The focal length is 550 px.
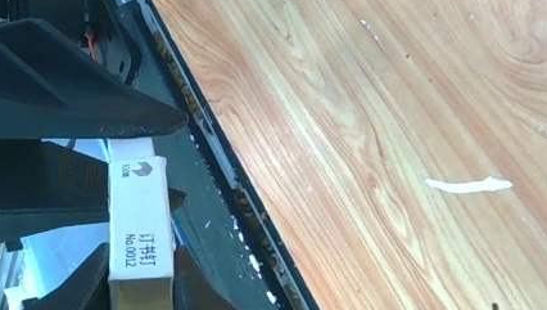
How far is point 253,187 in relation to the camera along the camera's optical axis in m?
0.330

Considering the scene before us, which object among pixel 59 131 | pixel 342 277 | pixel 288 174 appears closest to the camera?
pixel 59 131

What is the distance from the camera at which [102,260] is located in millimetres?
122

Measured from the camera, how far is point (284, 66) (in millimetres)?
298

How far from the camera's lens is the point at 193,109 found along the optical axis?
14.80 inches

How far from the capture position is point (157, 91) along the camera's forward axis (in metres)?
0.405

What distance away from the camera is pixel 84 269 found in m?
0.115

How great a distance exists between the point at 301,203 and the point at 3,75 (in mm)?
173

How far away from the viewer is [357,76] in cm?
26.3

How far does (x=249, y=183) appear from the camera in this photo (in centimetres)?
33.5

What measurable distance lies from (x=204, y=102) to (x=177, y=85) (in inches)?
1.45

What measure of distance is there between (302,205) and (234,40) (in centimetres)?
10.5

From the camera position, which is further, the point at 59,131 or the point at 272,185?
the point at 272,185

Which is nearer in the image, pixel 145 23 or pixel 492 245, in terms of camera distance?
pixel 492 245

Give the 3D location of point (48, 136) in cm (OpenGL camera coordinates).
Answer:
(-7.1, 0.6, -16.6)

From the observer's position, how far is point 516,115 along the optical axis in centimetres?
21.2

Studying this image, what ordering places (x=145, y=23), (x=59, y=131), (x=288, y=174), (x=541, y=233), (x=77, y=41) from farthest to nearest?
1. (x=77, y=41)
2. (x=145, y=23)
3. (x=288, y=174)
4. (x=541, y=233)
5. (x=59, y=131)

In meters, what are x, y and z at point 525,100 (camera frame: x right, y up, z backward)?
(0.084, 0.018, -0.209)

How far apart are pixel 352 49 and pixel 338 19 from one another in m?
0.016

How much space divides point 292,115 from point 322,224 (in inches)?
2.32

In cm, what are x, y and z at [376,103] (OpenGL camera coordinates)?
(4.4, 2.2, -25.7)

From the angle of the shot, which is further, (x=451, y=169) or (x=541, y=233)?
(x=451, y=169)

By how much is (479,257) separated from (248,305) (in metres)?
0.162
